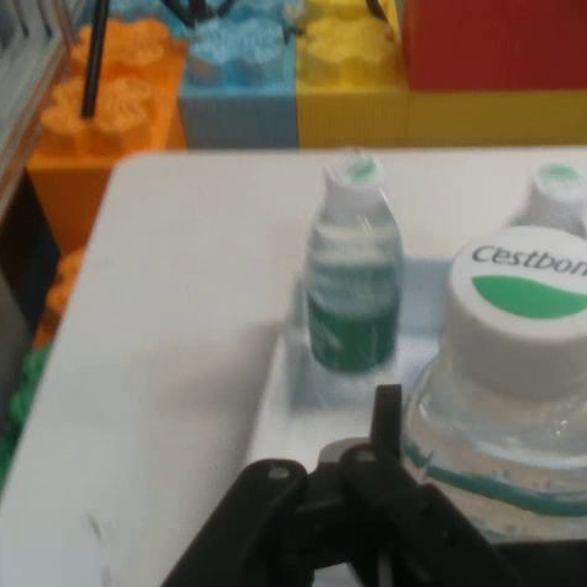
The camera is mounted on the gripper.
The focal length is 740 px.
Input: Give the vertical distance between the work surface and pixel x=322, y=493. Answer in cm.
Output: 30.4 cm
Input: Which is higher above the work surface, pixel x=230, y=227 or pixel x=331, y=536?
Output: Pixel x=331, y=536
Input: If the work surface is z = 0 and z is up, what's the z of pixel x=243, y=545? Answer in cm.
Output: 31.8 cm
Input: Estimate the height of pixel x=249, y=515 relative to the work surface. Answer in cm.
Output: 31.4 cm
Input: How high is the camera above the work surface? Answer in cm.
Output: 42.5 cm
